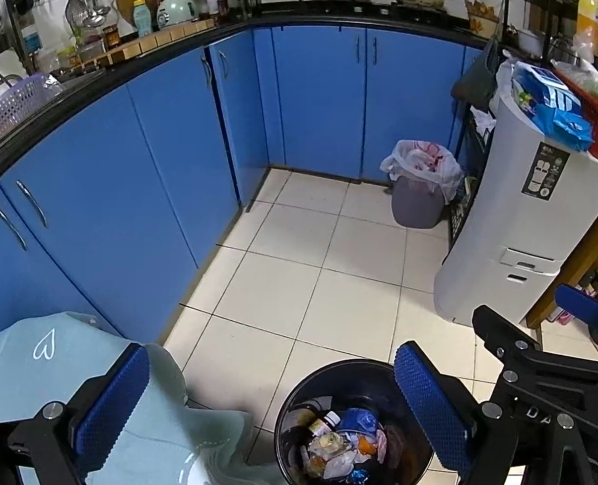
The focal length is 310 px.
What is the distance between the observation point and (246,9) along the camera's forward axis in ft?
4.003

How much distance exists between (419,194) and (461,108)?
1.371 ft

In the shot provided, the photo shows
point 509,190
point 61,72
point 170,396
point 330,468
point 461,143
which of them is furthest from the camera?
point 461,143

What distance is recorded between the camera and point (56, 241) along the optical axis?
0.474m

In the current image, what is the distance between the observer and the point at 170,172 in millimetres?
813

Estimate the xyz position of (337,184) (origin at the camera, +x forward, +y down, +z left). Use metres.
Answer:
(1.478, -0.287, -0.188)

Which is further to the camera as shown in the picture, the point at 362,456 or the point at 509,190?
the point at 509,190

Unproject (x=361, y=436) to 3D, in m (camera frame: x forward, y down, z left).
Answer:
(0.490, 0.365, -0.128)

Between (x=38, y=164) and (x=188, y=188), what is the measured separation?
0.531 metres

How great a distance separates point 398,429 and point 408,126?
1.113m

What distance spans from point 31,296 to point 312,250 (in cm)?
95.6

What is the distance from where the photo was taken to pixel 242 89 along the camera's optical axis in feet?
3.559

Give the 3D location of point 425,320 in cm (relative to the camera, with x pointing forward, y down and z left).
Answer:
(95.5, 25.5, -43.4)

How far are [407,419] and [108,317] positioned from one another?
71.8 centimetres

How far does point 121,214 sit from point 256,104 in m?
0.828

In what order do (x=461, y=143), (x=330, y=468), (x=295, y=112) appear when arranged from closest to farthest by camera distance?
(x=330, y=468), (x=461, y=143), (x=295, y=112)

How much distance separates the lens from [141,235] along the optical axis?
2.432 ft

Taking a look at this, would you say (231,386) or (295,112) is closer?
(231,386)

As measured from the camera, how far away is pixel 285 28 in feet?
3.279

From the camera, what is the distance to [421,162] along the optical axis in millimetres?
1085

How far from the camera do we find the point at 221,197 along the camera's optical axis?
1.135 metres

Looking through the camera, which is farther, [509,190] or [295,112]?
[295,112]

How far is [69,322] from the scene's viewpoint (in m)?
0.306
